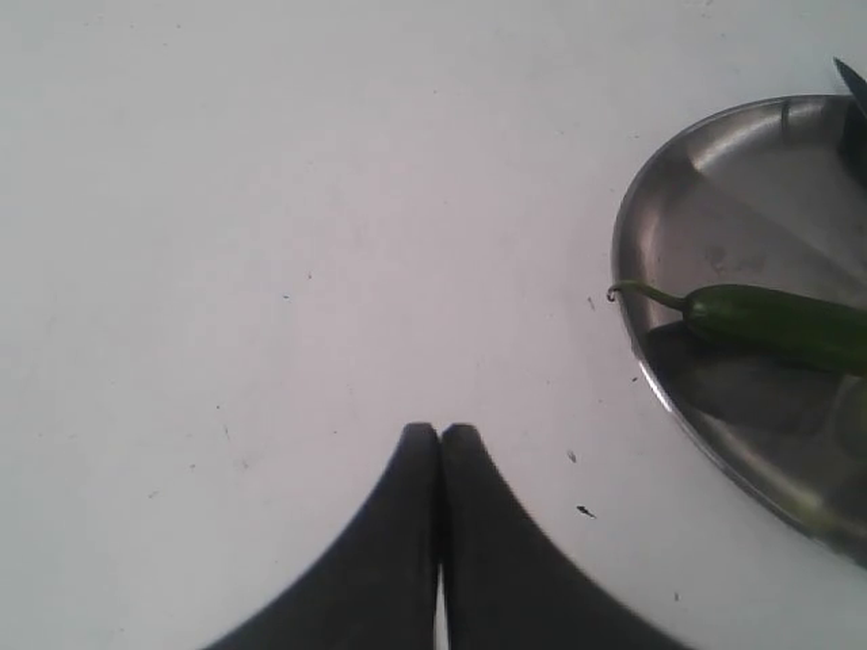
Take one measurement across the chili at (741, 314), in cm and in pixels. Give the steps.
Physical size ≈ 2.5 cm
Opposite edges: (736, 341), (748, 285)
Size in pixels = √((748 − 736)² + (341 − 285)²) = 57 px
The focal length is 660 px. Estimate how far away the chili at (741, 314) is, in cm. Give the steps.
Distance = focal length × physical size / size in pixels = 660 × 2.5 / 57 = 28.9 cm
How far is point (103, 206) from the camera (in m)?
0.36
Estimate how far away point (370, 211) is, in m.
0.35
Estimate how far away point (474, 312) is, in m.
0.31
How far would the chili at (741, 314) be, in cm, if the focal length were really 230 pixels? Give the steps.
Distance = focal length × physical size / size in pixels = 230 × 2.5 / 57 = 10.1 cm
